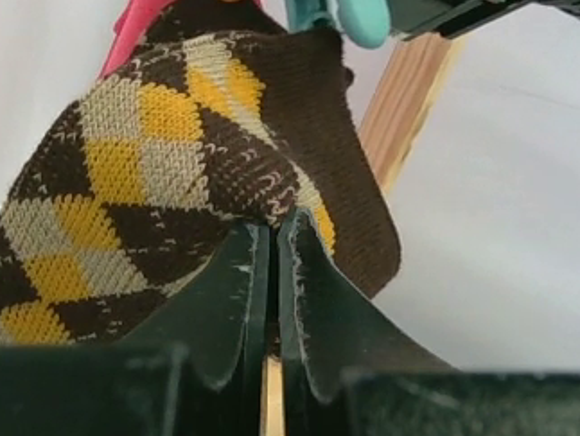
Query: Depth to pixel (469, 42), please. Use centimetres. Answer in a sentence.
Result: Pixel (469, 42) is at a depth of 69.1 cm.
Query: Depth to pixel (537, 322), please. Use centimetres. Answer in a sentence.
Result: Pixel (537, 322) is at a depth of 77.9 cm.
Query: Depth to pixel (130, 248), please. Use centimetres. Answer in a sentence.
Result: Pixel (130, 248) is at a depth of 13.5 cm.
Query: Depth to pixel (175, 277), please. Use centimetres. Answer in a sentence.
Result: Pixel (175, 277) is at a depth of 13.4 cm.
Query: Depth to pixel (453, 322), please. Use centimetres. Answer in a sentence.
Result: Pixel (453, 322) is at a depth of 82.1 cm.
Query: Depth to pixel (35, 338), please. Use centimetres. Answer in a sentence.
Result: Pixel (35, 338) is at a depth of 14.4 cm.
